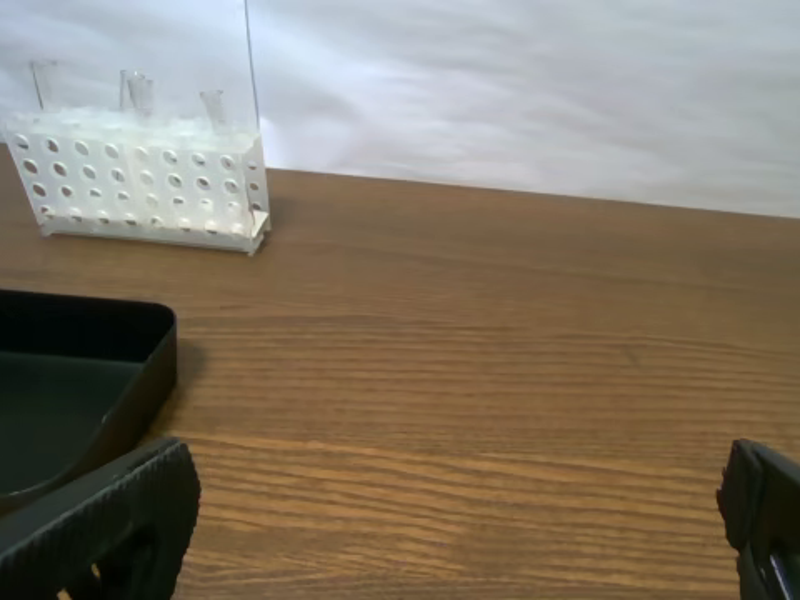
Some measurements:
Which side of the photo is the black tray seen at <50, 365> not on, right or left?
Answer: right
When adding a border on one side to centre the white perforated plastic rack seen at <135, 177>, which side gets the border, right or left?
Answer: left
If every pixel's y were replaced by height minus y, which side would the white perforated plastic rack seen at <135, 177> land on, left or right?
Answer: left
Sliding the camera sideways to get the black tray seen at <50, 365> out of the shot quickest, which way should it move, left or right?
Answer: right
